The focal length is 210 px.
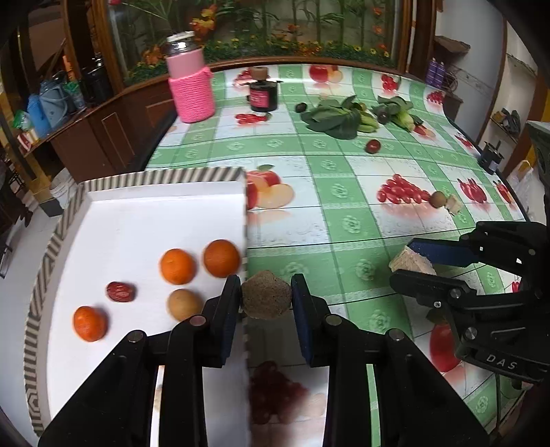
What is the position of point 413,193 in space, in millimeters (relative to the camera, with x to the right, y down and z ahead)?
(200, -43, 232)

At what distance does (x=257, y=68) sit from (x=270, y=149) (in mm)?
178

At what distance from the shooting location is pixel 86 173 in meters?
1.053

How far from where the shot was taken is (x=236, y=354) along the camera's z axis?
0.445 ft

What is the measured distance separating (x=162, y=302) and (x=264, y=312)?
10.5cm

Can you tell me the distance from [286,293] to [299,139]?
0.261 metres

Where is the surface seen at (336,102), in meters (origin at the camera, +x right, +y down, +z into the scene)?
(0.139, -0.240, 0.347)

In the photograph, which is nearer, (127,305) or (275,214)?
(127,305)

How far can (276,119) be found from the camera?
351 mm

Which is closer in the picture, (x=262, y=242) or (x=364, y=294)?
(x=364, y=294)

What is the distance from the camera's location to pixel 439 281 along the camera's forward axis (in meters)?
0.087

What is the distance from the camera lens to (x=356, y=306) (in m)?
0.157

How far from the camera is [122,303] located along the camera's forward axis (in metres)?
0.152

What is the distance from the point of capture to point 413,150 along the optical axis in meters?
0.294

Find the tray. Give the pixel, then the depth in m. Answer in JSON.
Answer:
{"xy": [144, 181], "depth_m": 0.211}

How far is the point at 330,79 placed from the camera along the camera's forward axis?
43.1cm

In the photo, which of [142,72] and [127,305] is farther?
[142,72]

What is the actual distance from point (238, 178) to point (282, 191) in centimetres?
5.4
